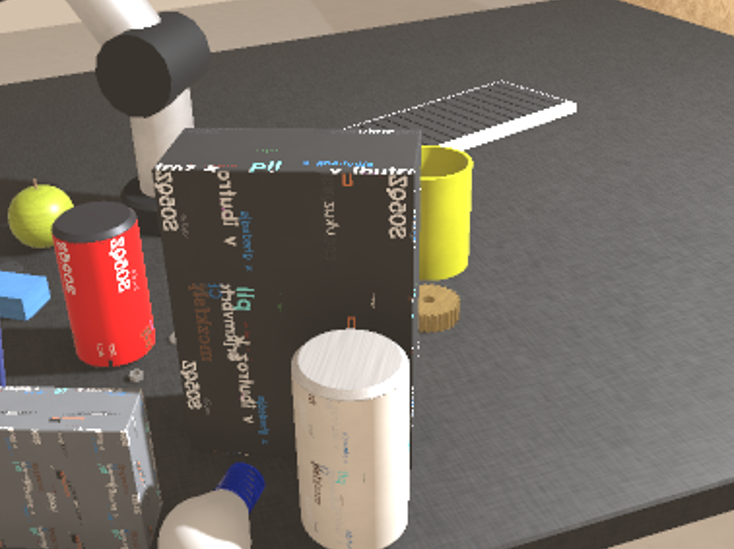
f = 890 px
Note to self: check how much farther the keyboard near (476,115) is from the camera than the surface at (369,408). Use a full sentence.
Behind the surface at (369,408), at a greater camera distance, sits the keyboard near (476,115), by 0.652 m.
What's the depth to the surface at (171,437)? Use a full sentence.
From the look of it, the surface at (171,437) is 0.628 m from the camera.
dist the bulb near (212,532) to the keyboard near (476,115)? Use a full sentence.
The estimated distance from the keyboard near (476,115) to the bulb near (212,532) is 0.763 m.
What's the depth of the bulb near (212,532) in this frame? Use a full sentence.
From the lens, the bulb near (212,532) is about 0.486 m away.
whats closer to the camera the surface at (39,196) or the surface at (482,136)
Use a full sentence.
In this photo, of the surface at (39,196) and the surface at (482,136), the one closer to the camera is the surface at (39,196).
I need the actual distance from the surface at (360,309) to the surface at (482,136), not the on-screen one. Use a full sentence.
The 3D distance between the surface at (360,309) and the surface at (482,136) comes to 0.590 m.
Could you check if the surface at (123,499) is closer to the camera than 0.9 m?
Yes.
